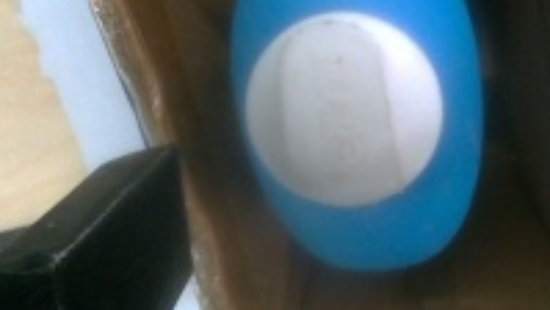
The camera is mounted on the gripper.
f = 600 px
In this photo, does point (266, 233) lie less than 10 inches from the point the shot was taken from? yep
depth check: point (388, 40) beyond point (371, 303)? nope
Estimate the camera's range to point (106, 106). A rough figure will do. 13 inches
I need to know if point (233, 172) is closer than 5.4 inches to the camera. nope
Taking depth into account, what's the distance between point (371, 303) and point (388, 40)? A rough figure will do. 5 inches
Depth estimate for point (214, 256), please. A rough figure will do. 6 inches
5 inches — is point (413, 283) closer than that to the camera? nope
